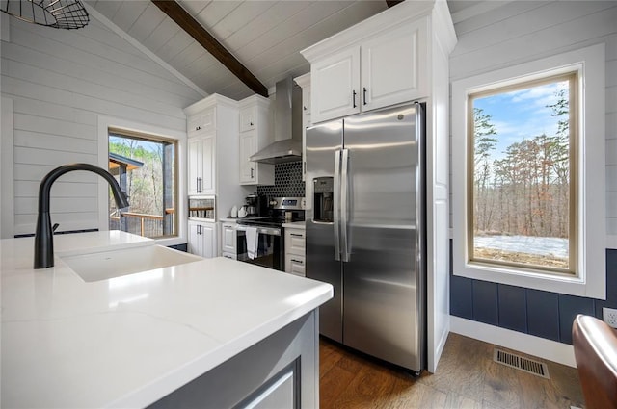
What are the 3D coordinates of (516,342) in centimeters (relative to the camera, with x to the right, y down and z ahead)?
(163, 108, 203)

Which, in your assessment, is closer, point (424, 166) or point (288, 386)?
point (288, 386)

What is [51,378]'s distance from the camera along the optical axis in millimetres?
358

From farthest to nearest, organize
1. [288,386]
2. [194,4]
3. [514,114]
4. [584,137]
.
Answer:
[194,4] > [514,114] > [584,137] > [288,386]

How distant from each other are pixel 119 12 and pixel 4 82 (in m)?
1.45

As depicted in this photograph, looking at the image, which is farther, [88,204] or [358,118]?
[88,204]

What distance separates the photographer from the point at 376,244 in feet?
6.19

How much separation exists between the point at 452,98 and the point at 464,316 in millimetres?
1909

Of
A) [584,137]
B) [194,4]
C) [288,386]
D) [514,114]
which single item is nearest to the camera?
[288,386]

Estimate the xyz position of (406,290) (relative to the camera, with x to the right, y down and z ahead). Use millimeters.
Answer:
(669, 587, 1777)

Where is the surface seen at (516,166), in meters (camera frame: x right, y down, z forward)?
(1.73, -0.31, 2.16)

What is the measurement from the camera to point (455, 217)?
2291 mm

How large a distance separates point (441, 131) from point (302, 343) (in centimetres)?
191

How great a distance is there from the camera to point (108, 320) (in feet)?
1.74

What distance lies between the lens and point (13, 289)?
2.33ft

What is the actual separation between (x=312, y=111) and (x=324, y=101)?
0.46 feet

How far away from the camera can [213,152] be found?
3.56m

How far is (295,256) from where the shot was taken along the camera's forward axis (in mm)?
2699

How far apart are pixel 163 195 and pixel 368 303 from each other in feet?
11.0

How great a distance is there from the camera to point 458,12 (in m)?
2.21

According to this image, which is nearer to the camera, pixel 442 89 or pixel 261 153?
pixel 442 89

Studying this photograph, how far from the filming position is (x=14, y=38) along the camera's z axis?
2.66m

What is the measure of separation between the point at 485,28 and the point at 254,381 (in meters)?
2.87
